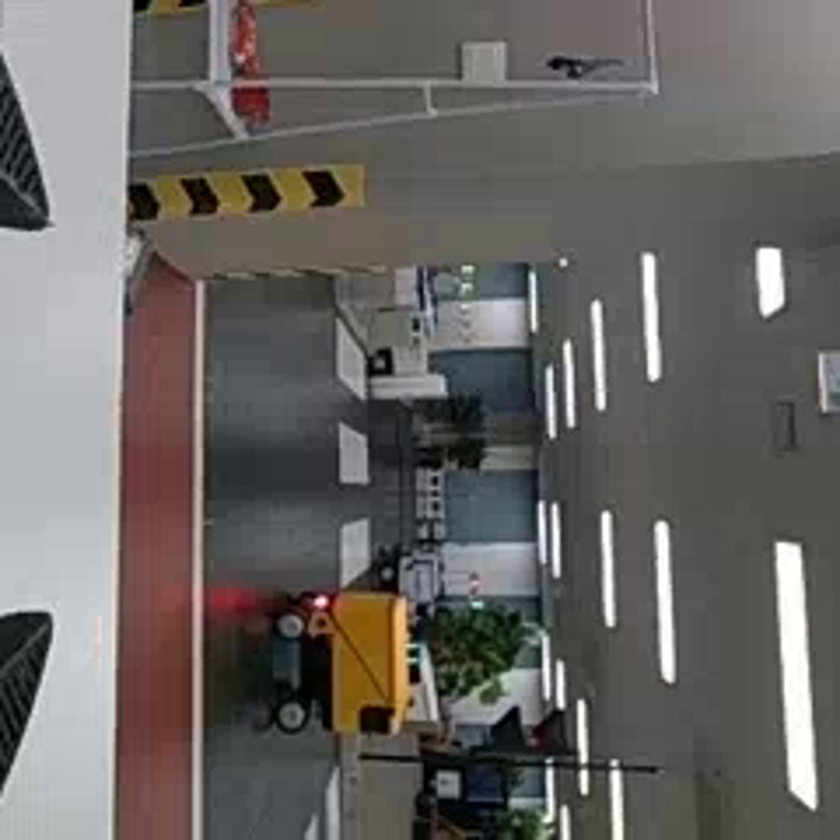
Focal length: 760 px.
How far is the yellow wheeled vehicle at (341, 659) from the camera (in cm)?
407.4
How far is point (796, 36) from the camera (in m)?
2.04
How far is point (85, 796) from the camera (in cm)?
52.5
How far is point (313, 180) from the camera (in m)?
2.22
